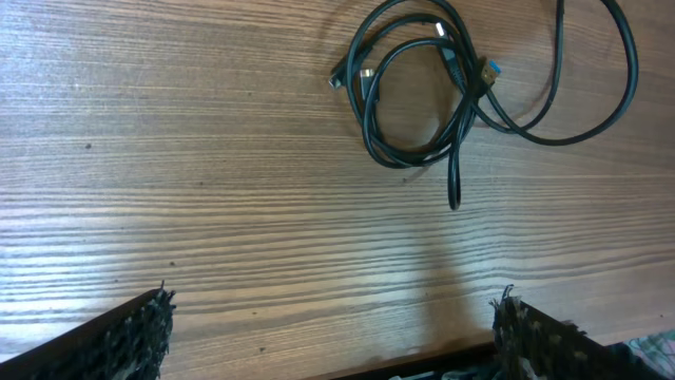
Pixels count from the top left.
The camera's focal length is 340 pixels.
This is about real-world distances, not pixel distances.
Q: Give an estimate of the distance between the point at [537, 203] and the point at [431, 187]. A rough figure will do.
A: About 148 mm
Q: Estimate depth: the point at [536, 360]. A rough figure will do.
A: About 79 mm
Q: How far off is the point at [640, 17] from whoever took this picture? A rough figure will do.
A: About 357 mm
Q: Give me the range from the camera to the point at [431, 187]. A rough figure will do.
A: About 342 mm
